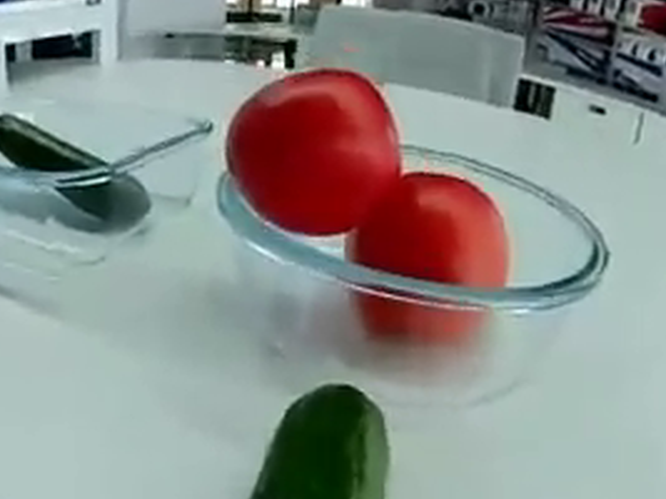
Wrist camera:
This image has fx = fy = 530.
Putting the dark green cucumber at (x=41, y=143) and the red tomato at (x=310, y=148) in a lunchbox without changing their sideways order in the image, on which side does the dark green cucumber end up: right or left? left
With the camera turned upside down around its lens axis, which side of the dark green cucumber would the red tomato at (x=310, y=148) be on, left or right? left
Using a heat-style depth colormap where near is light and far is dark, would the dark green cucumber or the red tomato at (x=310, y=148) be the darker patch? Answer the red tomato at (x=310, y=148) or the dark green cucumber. the dark green cucumber
